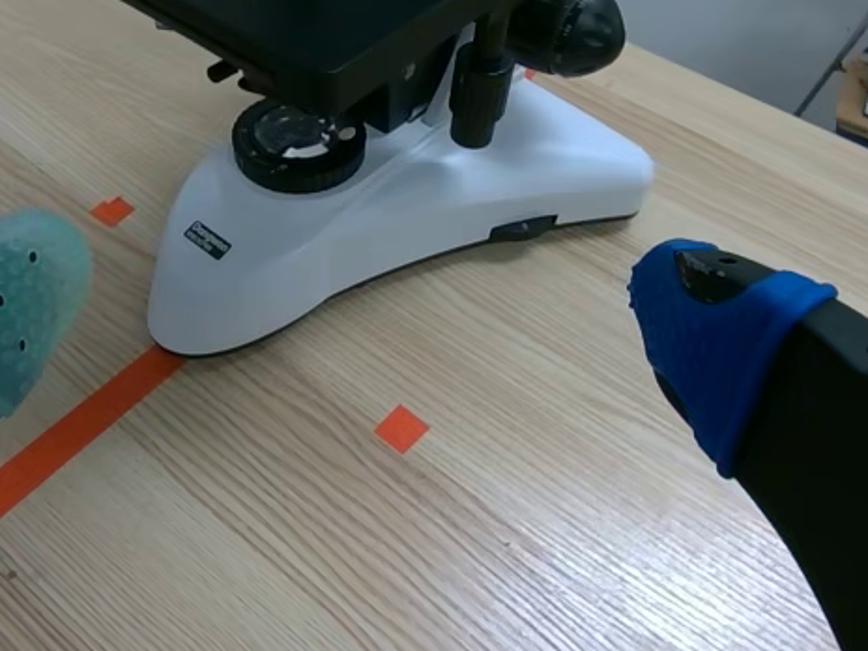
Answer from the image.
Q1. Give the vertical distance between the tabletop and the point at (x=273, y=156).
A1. 8.5 cm

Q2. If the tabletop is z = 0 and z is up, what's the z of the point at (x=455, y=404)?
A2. 0.0 cm

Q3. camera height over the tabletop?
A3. 32.2 cm

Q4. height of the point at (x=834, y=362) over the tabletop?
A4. 26.0 cm

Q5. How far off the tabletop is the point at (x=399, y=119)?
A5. 8.1 cm

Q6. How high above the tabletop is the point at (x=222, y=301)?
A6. 4.3 cm

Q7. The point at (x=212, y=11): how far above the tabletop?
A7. 18.7 cm

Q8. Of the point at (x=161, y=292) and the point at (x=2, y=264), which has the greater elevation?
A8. the point at (x=2, y=264)

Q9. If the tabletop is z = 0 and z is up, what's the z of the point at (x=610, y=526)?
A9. 0.0 cm

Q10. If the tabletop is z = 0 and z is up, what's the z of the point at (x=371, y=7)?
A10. 18.6 cm

